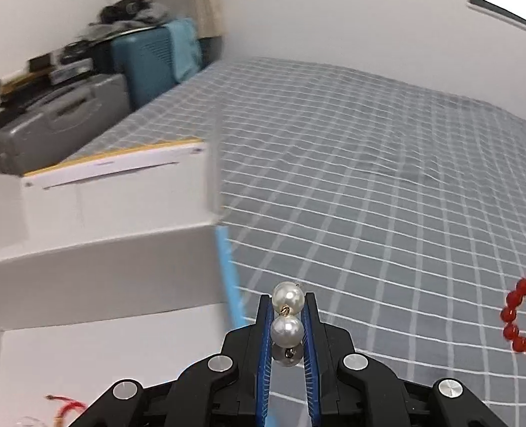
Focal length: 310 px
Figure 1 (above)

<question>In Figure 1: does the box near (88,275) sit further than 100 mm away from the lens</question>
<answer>yes</answer>
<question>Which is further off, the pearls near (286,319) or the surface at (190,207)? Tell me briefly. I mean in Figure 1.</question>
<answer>That's the surface at (190,207).</answer>
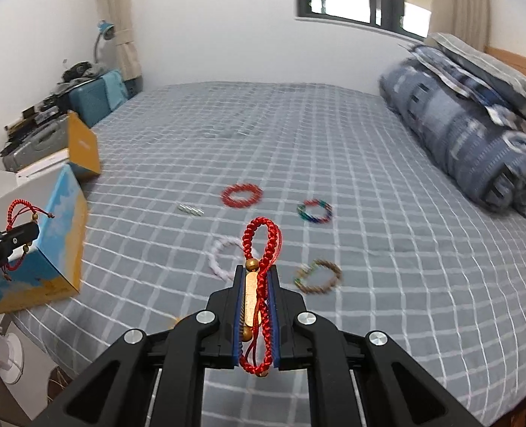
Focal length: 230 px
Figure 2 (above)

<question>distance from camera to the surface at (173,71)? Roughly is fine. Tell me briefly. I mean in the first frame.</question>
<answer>Its depth is about 1019 mm.</answer>
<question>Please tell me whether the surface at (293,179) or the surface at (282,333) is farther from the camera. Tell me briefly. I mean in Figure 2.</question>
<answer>The surface at (293,179) lies farther out.</answer>
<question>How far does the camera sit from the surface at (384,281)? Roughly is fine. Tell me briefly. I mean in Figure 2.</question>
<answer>Around 297 mm.</answer>
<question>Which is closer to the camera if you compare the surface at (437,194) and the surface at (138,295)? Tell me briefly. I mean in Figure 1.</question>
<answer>The surface at (138,295) is nearer.</answer>
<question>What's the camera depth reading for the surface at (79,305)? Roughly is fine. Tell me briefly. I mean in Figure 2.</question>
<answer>250 mm, roughly.</answer>
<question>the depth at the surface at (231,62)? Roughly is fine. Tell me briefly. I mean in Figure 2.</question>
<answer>Its depth is about 1059 mm.</answer>
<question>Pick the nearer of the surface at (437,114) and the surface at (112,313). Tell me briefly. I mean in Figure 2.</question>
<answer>The closer one is the surface at (112,313).</answer>
